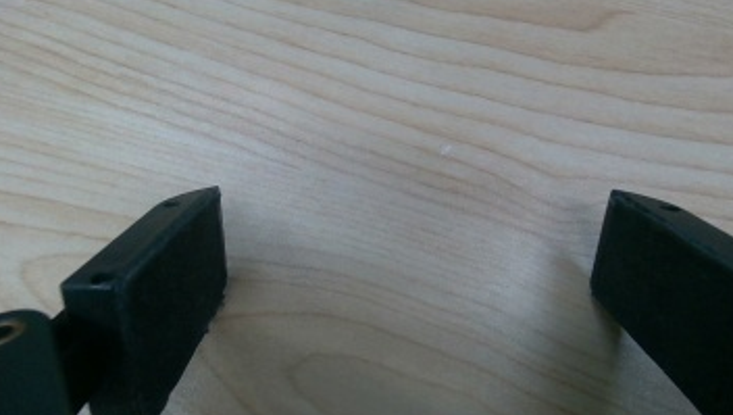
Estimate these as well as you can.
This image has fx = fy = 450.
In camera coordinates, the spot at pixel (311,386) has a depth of 9.0 cm.
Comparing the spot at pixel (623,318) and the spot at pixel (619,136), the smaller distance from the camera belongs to the spot at pixel (623,318).
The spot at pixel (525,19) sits 13.5 cm from the camera.
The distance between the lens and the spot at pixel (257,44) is 13.1 cm.
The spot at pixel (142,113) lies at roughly 12.0 cm from the camera.
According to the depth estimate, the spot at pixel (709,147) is 11.4 cm from the camera.
